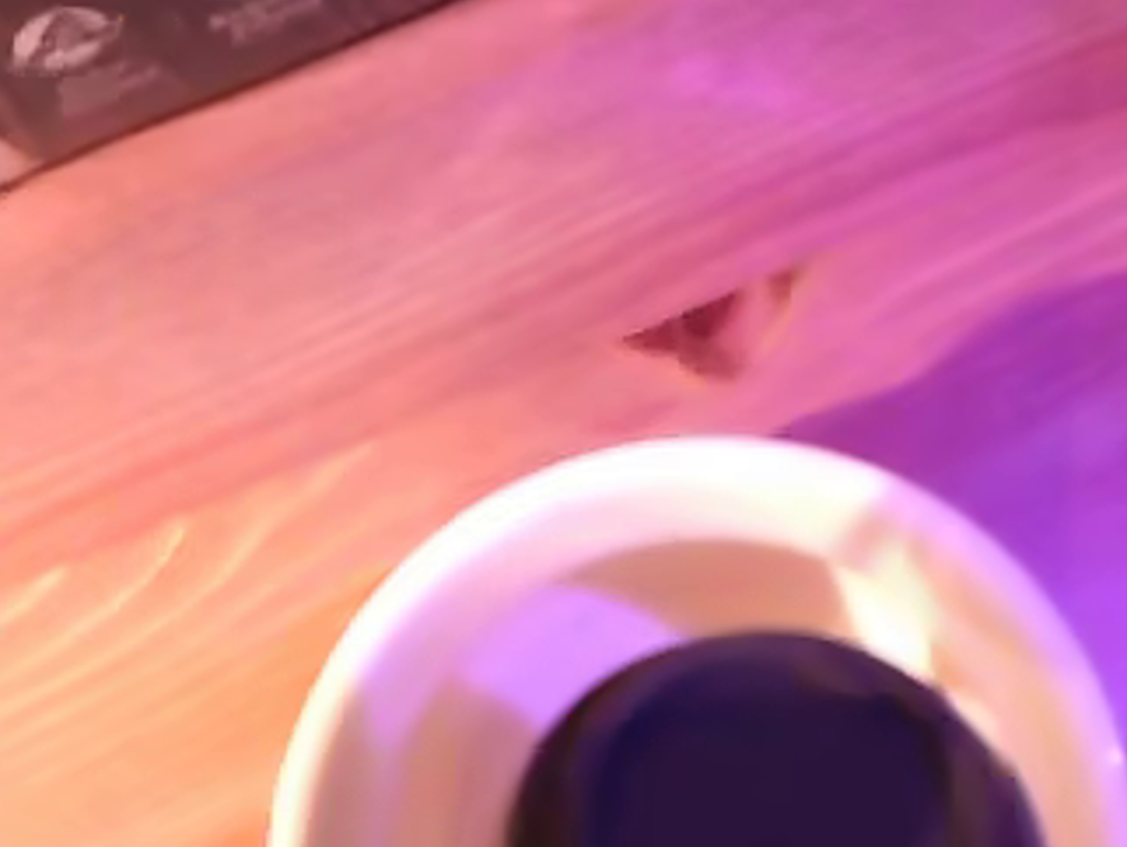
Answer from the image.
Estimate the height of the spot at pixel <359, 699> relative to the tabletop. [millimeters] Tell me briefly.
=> Relative to the tabletop, the height of the spot at pixel <359, 699> is 90 mm.
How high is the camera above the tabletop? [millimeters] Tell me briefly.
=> The camera is 239 mm above the tabletop.
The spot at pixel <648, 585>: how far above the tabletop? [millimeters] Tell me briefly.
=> Measured up from the tabletop, the spot at pixel <648, 585> is at 81 mm.
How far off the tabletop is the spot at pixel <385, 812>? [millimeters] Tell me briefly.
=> The spot at pixel <385, 812> is 85 mm above the tabletop.
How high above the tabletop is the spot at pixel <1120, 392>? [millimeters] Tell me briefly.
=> The spot at pixel <1120, 392> is 0 mm above the tabletop.
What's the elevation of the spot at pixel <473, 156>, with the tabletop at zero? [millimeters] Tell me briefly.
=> The spot at pixel <473, 156> is 0 mm above the tabletop.
